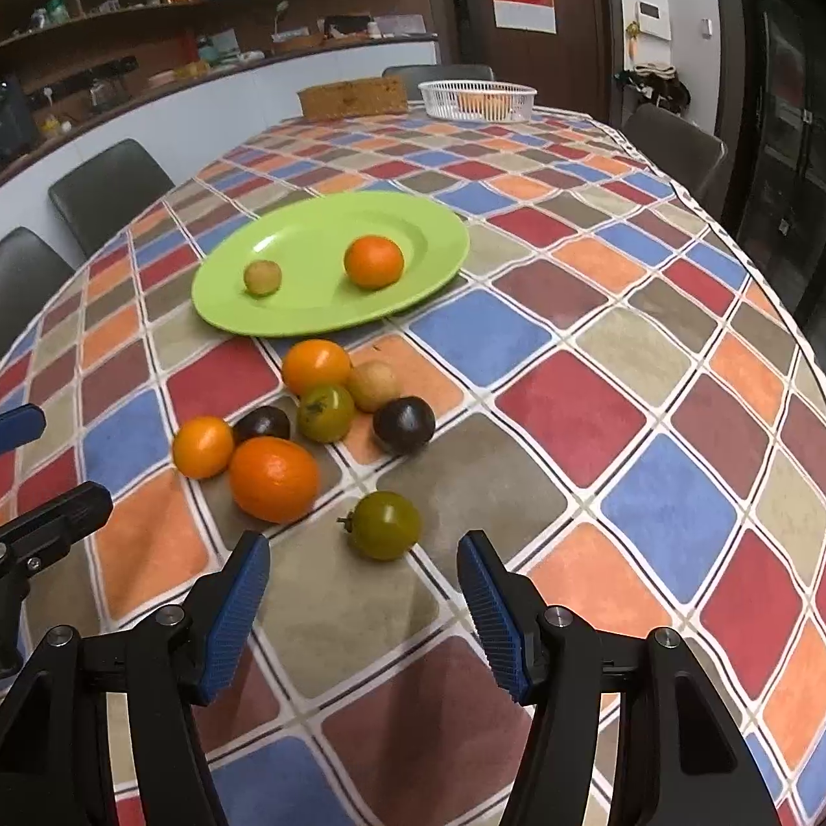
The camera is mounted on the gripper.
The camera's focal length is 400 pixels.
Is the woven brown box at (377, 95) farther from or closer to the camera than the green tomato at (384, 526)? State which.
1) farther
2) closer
1
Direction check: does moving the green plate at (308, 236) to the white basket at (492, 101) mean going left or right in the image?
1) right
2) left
1
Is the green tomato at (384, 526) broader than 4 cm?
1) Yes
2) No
2
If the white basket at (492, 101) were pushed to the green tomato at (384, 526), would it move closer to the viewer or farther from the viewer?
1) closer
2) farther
1
